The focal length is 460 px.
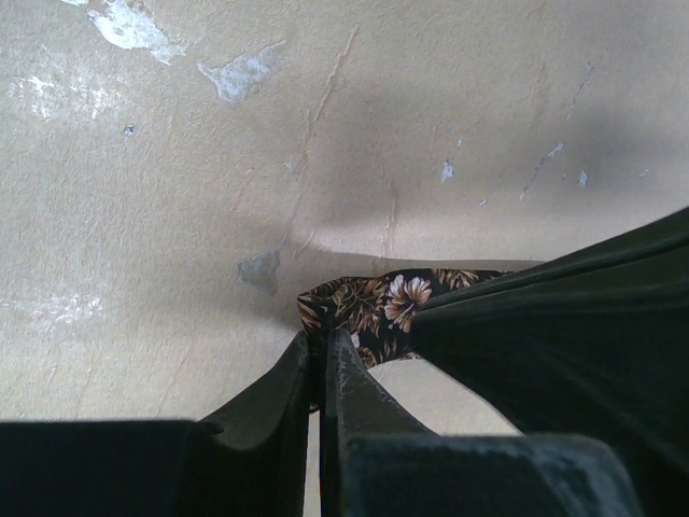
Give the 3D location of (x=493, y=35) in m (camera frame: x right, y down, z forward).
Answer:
(0.058, -0.087, 0.180)

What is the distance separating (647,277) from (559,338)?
0.078 feet

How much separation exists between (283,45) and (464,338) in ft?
0.374

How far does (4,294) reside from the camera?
15.3 centimetres

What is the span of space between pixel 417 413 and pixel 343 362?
0.120 m

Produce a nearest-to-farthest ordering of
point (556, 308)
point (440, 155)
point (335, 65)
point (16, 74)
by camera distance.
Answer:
point (556, 308)
point (16, 74)
point (335, 65)
point (440, 155)

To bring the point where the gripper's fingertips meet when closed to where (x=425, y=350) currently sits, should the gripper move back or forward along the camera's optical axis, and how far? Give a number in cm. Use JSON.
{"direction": "back", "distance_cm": 1.9}

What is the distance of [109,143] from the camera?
0.151m

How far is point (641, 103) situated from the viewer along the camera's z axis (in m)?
0.209

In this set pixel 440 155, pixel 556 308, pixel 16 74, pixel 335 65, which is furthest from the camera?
pixel 440 155

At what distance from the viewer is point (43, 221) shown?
0.494 feet

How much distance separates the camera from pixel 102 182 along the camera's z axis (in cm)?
15.3

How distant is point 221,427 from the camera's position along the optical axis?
0.074 meters

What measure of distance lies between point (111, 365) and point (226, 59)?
0.380 feet

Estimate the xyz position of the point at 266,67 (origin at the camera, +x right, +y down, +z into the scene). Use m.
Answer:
(-0.027, -0.065, 0.159)

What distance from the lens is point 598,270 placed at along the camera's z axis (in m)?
0.094

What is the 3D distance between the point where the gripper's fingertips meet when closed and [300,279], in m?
0.040

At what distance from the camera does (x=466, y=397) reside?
0.224 metres

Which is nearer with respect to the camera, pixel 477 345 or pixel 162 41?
pixel 477 345

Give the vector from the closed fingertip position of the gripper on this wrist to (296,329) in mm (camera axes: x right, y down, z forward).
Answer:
(-13, 2, 39)

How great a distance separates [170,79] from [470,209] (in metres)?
0.125

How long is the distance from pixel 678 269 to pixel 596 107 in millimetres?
153

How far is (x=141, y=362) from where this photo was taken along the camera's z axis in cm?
17.2

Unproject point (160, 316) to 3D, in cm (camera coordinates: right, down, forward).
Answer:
(-6.7, 2.1, 17.0)

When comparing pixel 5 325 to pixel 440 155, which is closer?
pixel 5 325

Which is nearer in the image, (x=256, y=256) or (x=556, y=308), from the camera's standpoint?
(x=556, y=308)

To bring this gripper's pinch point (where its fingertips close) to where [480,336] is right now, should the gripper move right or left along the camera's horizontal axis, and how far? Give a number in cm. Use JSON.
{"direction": "right", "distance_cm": 3.9}
